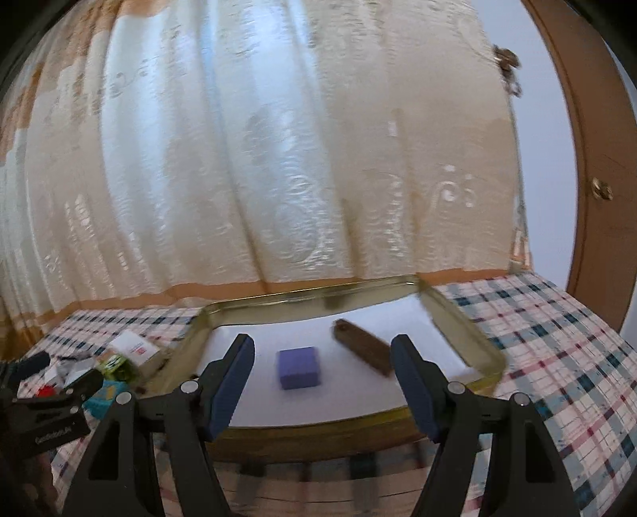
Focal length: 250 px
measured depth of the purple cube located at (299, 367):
21 cm.
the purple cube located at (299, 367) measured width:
4 cm.
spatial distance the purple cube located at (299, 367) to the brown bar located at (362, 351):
7 cm.
